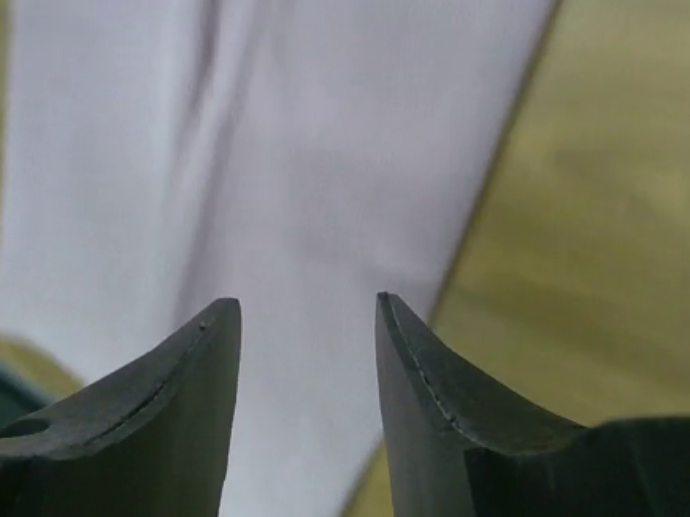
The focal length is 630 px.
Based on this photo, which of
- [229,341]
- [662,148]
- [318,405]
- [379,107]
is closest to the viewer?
[229,341]

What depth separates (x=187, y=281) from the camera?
0.772 ft

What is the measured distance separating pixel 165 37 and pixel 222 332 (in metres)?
0.127

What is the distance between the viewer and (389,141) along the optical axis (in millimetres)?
182

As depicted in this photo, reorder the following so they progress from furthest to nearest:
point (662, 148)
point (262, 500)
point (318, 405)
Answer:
1. point (262, 500)
2. point (318, 405)
3. point (662, 148)

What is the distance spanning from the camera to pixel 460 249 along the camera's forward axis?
18.3 cm

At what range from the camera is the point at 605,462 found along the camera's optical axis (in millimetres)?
34

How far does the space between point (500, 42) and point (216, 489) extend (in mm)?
125

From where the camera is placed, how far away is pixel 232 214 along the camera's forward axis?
0.216 m

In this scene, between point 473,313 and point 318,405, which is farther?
point 318,405

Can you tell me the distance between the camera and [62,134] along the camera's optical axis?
0.241 meters

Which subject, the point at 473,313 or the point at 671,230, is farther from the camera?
the point at 473,313

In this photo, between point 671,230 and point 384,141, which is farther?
point 384,141

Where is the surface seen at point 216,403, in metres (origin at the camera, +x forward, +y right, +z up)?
(0.115, -0.024, -0.026)

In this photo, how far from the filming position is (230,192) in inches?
8.39

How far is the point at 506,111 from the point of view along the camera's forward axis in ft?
0.541

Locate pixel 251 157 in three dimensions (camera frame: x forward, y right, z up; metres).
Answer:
(0.205, -0.031, 0.033)

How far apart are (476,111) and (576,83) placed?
26 millimetres

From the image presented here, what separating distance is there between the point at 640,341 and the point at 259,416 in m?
0.137

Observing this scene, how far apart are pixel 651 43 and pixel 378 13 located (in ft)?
0.229

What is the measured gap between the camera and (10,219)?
0.893ft

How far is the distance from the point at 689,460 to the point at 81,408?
72 millimetres

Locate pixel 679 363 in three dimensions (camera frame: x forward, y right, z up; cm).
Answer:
(16.6, 8.7, -2.7)
